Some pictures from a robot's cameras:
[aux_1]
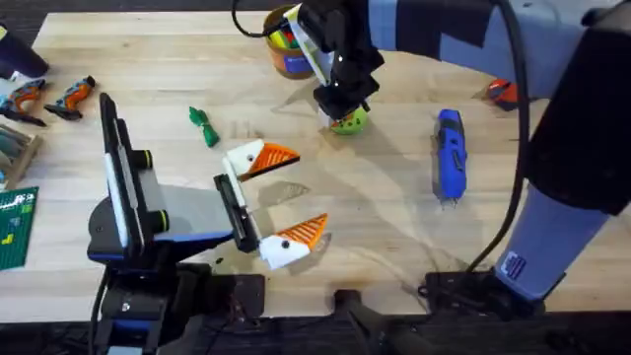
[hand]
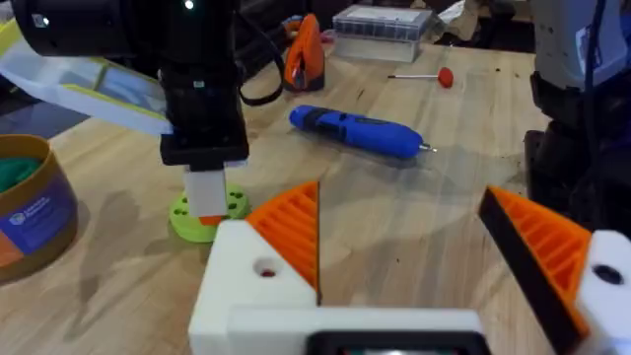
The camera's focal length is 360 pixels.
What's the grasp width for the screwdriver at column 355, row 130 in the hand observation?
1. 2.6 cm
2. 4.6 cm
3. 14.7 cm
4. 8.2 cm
2. 4.6 cm
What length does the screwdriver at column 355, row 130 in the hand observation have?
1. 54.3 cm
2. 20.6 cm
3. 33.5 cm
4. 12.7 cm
2. 20.6 cm
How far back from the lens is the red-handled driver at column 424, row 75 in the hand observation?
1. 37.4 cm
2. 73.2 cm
2. 73.2 cm
